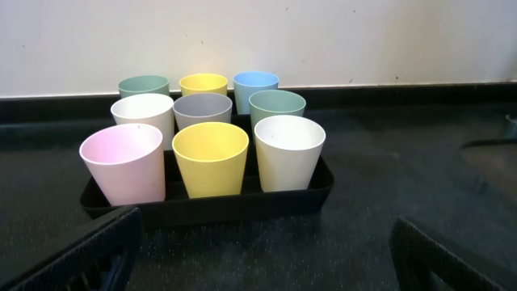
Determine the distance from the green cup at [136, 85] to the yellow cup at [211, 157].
Roughly 0.211m.

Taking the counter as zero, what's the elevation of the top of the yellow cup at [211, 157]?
Its top is 0.089m up.

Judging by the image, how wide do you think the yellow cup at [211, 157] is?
Somewhere near 0.064m.

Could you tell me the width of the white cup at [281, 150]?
Maybe 0.065m.

